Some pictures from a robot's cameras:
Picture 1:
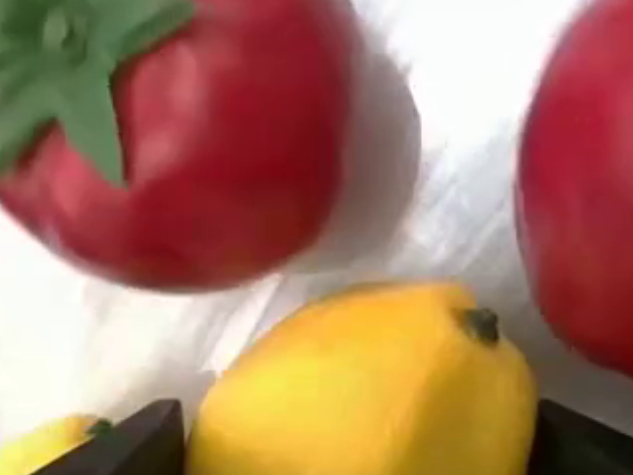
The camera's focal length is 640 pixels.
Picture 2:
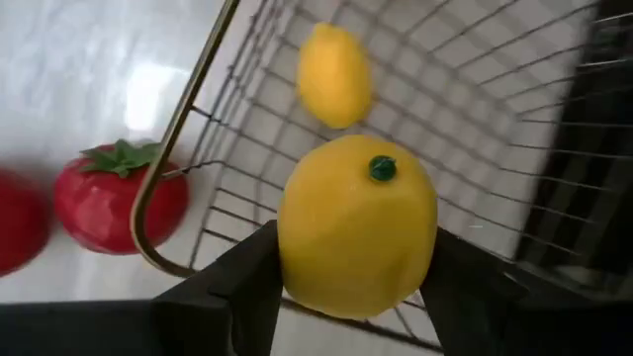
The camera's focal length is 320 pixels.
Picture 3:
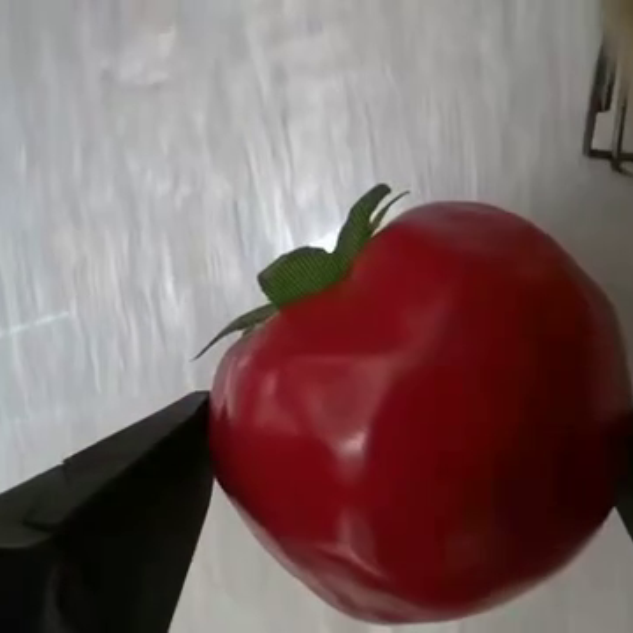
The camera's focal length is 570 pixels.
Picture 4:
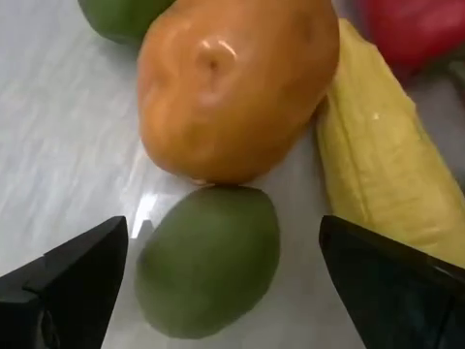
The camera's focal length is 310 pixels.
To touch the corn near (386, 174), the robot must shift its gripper 52 millimeters right, 22 millimeters up and 1 millimeter back.
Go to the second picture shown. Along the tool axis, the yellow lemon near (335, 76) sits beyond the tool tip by 111 millimeters.
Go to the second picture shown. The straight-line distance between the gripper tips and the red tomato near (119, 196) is 129 millimeters.
